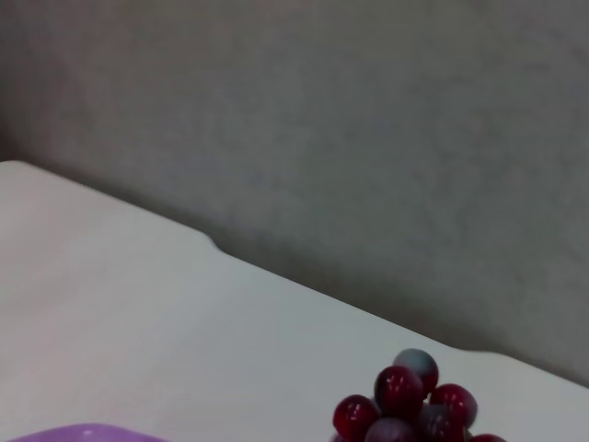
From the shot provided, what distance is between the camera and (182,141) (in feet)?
2.614

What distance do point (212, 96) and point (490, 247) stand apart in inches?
15.72

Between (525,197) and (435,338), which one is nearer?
(525,197)

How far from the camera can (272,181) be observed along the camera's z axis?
73.4 cm

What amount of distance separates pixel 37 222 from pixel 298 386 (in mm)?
449

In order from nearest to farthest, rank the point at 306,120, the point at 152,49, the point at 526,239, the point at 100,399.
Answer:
the point at 100,399
the point at 526,239
the point at 306,120
the point at 152,49

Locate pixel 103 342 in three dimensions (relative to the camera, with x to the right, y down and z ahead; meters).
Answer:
(-0.202, 0.123, 0.576)

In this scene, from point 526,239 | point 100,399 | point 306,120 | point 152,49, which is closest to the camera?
point 100,399

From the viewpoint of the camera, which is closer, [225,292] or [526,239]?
[526,239]

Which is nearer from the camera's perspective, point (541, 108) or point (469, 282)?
point (541, 108)

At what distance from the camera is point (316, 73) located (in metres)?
0.644

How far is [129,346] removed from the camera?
1.882ft

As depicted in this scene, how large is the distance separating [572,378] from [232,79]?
52.9 cm

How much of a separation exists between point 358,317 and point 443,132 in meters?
0.235

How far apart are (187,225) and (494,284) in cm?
45.9

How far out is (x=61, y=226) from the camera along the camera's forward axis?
767 millimetres

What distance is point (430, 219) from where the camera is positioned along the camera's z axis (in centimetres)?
63.0

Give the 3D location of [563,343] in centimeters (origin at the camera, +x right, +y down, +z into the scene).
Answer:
(27.9, 12.9, 59.8)

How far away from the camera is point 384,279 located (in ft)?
2.275

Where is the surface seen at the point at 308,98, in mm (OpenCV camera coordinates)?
(10, -146, 661)

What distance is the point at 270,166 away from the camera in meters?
0.727

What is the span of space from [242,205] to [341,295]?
0.609ft

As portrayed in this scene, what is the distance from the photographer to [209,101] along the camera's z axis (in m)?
0.744
